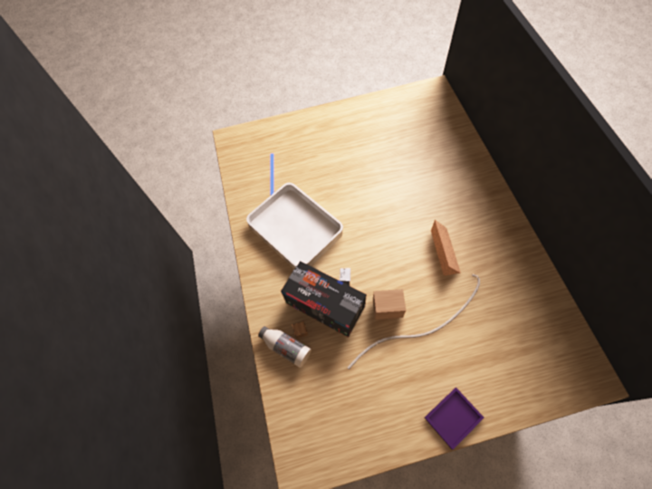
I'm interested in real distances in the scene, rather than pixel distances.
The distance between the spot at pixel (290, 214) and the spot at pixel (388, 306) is 39.9 centimetres.
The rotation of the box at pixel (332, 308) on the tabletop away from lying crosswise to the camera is 30°.
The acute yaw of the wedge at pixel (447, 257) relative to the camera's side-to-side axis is 82°.
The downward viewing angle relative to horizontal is 63°.
